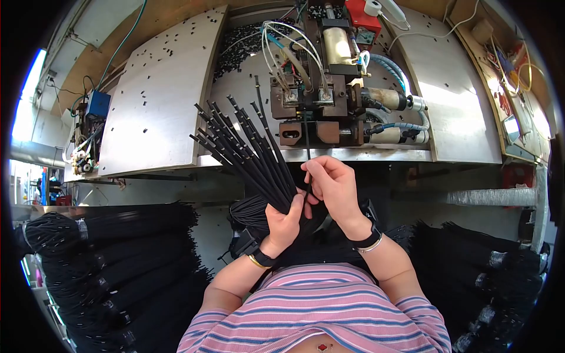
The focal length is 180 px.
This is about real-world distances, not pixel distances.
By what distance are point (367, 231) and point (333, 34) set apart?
0.357 metres

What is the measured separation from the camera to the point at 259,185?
0.244 metres

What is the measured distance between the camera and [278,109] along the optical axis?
0.875 ft

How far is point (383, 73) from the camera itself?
406 millimetres

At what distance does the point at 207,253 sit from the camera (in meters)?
1.082

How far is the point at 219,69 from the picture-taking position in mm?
462

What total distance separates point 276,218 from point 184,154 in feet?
0.773

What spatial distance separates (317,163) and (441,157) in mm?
289

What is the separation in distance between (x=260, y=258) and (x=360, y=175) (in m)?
0.431

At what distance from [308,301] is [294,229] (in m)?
0.129

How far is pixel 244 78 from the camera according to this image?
453 millimetres

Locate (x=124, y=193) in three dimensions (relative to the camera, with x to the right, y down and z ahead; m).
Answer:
(-1.548, 0.124, 1.195)

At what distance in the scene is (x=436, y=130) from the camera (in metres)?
0.285

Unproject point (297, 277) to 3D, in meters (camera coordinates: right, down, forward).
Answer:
(0.021, 0.205, 0.341)

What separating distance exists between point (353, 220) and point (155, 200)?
5.030ft

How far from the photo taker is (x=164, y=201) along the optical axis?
3.890 ft

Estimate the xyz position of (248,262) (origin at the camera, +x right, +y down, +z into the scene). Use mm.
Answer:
(-79, 168, 336)

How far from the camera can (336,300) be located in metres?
0.212
